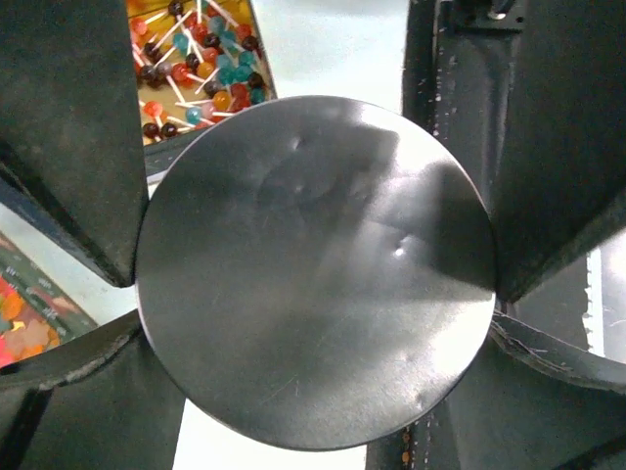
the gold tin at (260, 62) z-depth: 0.365 meters
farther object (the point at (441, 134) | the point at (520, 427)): The point at (441, 134)
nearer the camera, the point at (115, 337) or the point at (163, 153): The point at (115, 337)
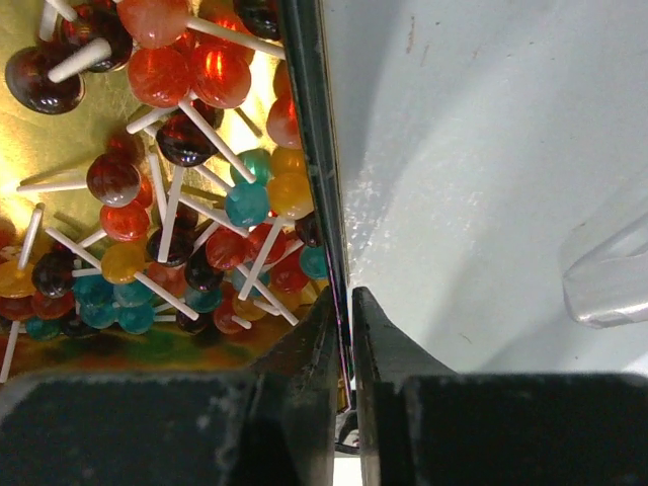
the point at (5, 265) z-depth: 0.158 meters
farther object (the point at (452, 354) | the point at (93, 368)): The point at (452, 354)
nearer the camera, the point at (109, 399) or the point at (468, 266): The point at (109, 399)
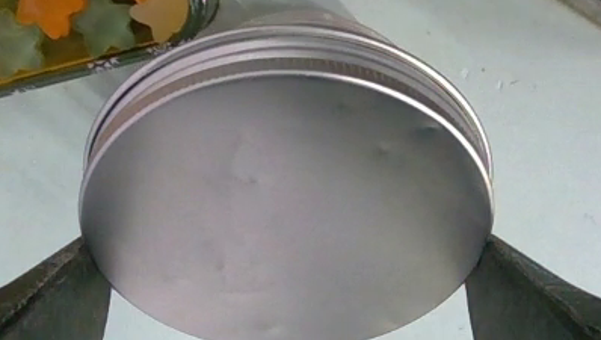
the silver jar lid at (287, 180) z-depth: 0.115 meters
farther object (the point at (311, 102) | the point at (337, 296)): The point at (337, 296)
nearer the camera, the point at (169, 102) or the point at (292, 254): The point at (169, 102)
